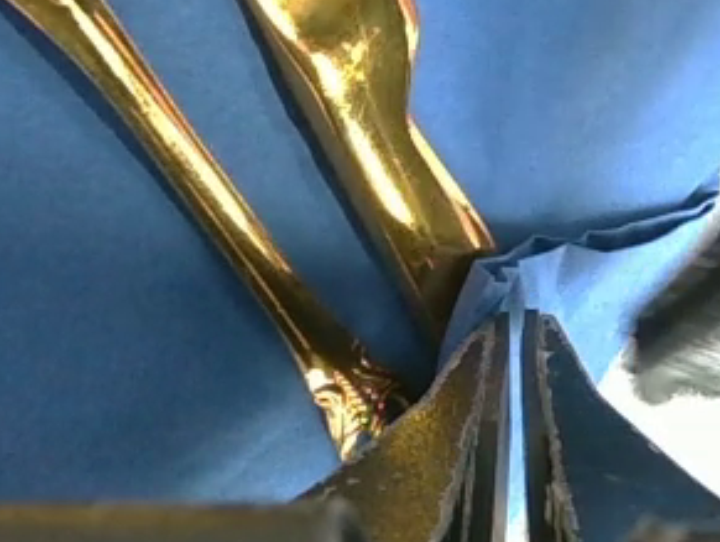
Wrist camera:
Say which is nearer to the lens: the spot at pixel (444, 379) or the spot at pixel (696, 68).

The spot at pixel (444, 379)

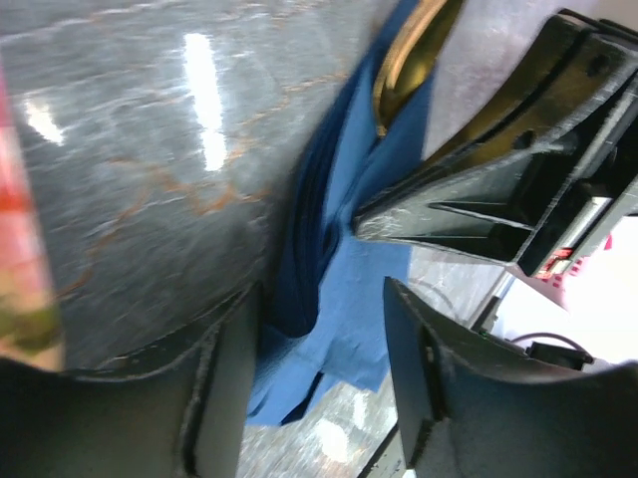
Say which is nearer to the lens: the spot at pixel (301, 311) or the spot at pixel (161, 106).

The spot at pixel (161, 106)

